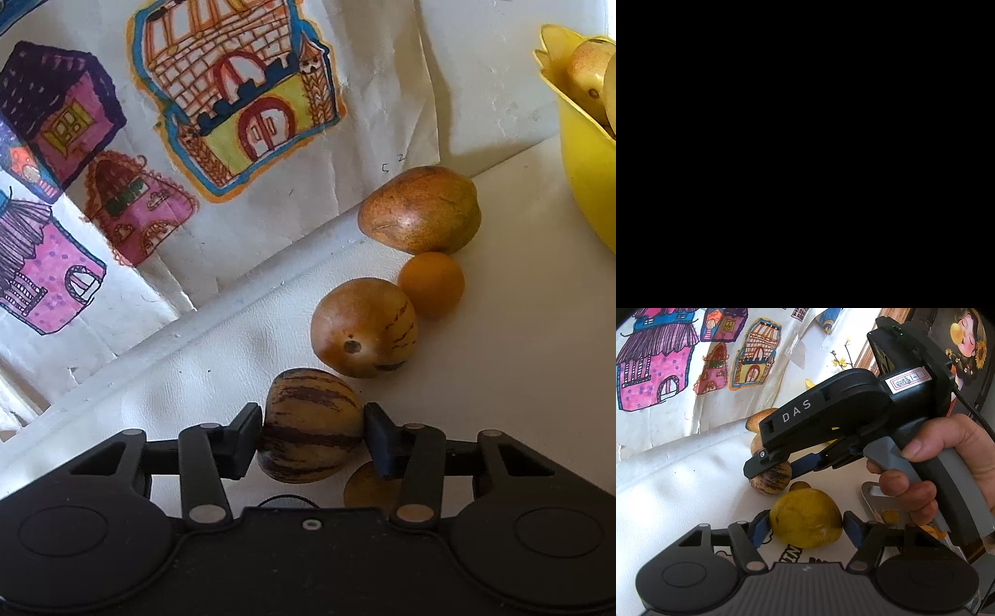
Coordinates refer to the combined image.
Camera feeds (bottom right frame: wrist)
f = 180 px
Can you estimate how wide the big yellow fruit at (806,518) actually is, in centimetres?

I'd put it at 6.0 centimetres.

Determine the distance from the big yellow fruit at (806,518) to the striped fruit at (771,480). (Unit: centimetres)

Just about 5.9 centimetres.

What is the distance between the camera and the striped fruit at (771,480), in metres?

0.167 metres, roughly.

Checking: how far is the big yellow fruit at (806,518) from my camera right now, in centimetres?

Depth: 12.6 centimetres.

